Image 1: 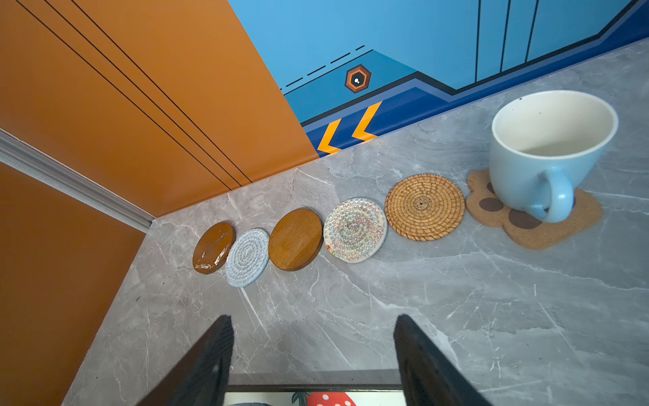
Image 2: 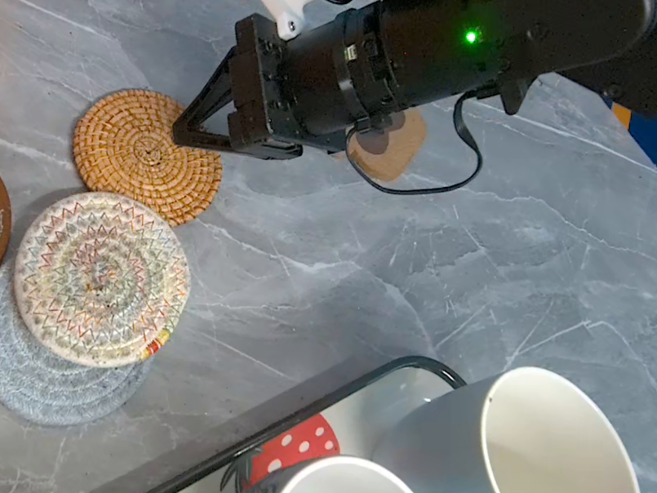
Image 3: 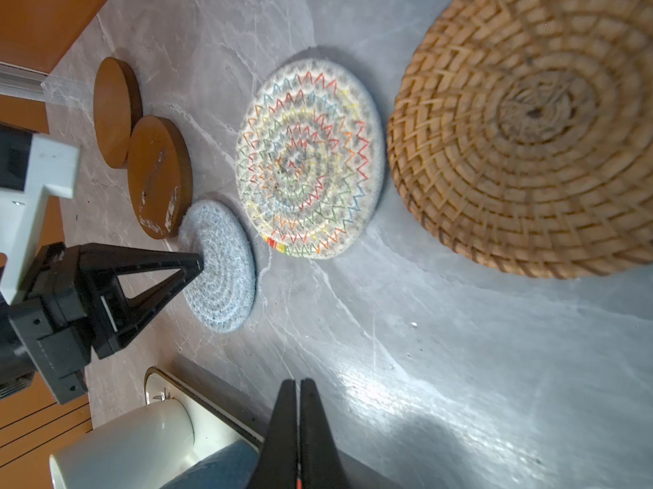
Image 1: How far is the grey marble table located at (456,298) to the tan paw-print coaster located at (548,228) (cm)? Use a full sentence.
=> Measured in 3D, the distance from the grey marble table located at (456,298) to the tan paw-print coaster located at (548,228) is 12.3 centimetres.
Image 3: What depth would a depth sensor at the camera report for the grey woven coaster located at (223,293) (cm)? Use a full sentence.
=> The grey woven coaster located at (223,293) appears at a camera distance of 22.1 centimetres.
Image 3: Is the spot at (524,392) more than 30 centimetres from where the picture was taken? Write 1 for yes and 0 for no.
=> 0
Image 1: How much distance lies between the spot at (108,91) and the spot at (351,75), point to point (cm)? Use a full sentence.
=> The spot at (108,91) and the spot at (351,75) sit about 45.6 centimetres from each other.
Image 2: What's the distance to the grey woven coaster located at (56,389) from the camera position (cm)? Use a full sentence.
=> From where the picture was taken, the grey woven coaster located at (56,389) is about 27.5 centimetres away.
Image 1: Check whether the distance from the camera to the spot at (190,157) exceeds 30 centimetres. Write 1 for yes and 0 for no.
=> 1
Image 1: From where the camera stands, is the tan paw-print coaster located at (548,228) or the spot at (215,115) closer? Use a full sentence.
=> Of the tan paw-print coaster located at (548,228) and the spot at (215,115), the lower depth value goes to the tan paw-print coaster located at (548,228).
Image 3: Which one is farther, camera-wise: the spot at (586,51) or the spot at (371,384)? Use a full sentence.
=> Comparing how far the spot at (586,51) and the spot at (371,384) are from the camera, the farther is the spot at (371,384).
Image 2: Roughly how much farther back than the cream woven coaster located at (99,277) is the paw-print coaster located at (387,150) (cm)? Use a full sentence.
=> The distance from the camera to the paw-print coaster located at (387,150) minus the distance to the cream woven coaster located at (99,277) comes out to 17.1 centimetres.
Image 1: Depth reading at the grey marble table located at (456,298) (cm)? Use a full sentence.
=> Relative to the camera, the grey marble table located at (456,298) sits at a depth of 26.2 centimetres.
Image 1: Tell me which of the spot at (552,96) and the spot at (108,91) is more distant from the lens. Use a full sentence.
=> Between the spot at (552,96) and the spot at (108,91), the greater distance from the camera belongs to the spot at (108,91).
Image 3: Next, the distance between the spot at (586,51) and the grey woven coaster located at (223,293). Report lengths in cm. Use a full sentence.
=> The segment joining the spot at (586,51) and the grey woven coaster located at (223,293) has a length of 23.1 centimetres.
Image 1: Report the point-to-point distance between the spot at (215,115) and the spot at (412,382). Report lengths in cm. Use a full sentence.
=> Measured point to point, the spot at (215,115) and the spot at (412,382) are 50.4 centimetres apart.
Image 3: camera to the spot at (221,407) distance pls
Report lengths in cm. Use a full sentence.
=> The spot at (221,407) has a depth from the camera of 25.4 centimetres.
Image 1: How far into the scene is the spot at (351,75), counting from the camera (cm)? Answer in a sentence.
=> The camera's distance to the spot at (351,75) comes out to 40.0 centimetres.
